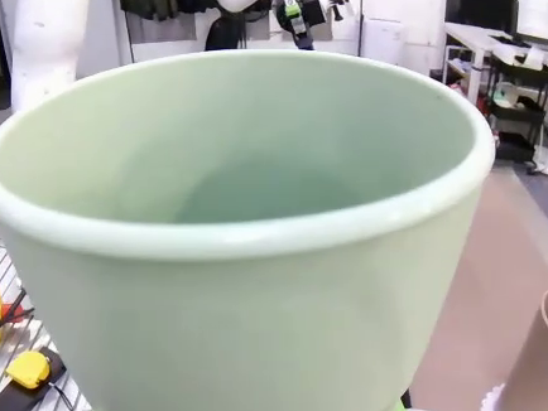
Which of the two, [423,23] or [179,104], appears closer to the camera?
[179,104]

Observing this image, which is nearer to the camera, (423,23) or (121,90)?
(121,90)

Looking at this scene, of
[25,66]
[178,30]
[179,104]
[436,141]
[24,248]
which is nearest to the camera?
[24,248]

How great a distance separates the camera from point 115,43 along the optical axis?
3.793 metres

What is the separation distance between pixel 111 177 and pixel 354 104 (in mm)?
59

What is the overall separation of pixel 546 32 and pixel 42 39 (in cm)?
288.2

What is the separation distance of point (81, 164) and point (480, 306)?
57.5 centimetres

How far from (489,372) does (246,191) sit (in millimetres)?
470

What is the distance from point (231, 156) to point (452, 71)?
334.4cm

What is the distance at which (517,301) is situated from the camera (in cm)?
56.0

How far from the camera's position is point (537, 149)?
108.80 inches

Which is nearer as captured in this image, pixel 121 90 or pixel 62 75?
pixel 121 90

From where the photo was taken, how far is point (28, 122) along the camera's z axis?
0.078 meters

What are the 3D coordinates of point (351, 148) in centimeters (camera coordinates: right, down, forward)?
(1.9, -1.4, 10.8)

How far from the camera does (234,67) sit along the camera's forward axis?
0.110m

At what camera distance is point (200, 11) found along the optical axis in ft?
11.883

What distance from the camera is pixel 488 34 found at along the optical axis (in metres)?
2.932

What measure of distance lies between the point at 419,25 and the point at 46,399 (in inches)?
165.87

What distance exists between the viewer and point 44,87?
580mm

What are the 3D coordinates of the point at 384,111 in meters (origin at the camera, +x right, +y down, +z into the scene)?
(0.025, -0.021, 0.099)

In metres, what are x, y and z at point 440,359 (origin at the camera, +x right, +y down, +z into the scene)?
(0.195, 0.175, 0.486)

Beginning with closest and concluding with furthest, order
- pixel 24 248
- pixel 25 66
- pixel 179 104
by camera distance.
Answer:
1. pixel 24 248
2. pixel 179 104
3. pixel 25 66

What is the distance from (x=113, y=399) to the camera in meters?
0.065
